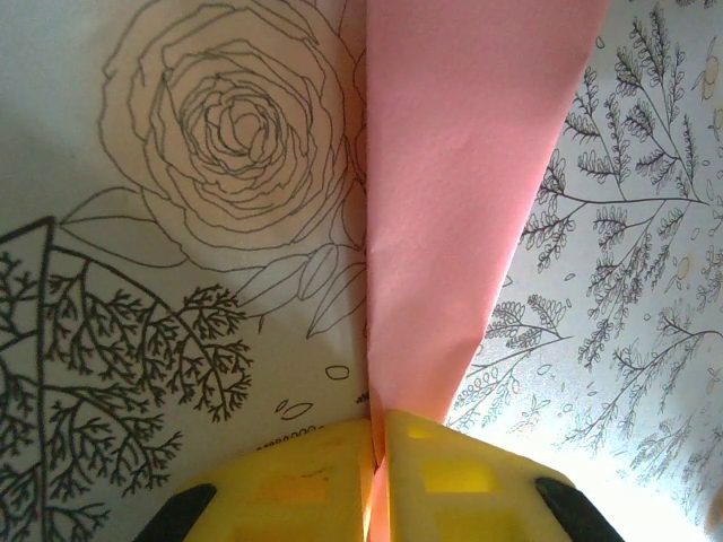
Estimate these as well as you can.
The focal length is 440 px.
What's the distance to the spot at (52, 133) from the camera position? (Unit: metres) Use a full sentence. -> In this image, the depth of the spot at (52, 133) is roughly 0.053 metres.
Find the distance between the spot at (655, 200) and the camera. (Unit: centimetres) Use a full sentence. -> The spot at (655, 200) is at a depth of 14.3 centimetres.
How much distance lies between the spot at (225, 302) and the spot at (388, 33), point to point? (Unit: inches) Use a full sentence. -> As the crow flies, the spot at (225, 302) to the spot at (388, 33) is 2.0 inches.
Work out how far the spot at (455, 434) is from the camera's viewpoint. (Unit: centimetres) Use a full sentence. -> From the viewpoint of this photo, the spot at (455, 434) is 7.8 centimetres away.
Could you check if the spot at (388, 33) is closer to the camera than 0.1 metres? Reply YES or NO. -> YES
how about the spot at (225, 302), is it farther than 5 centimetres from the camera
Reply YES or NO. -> YES
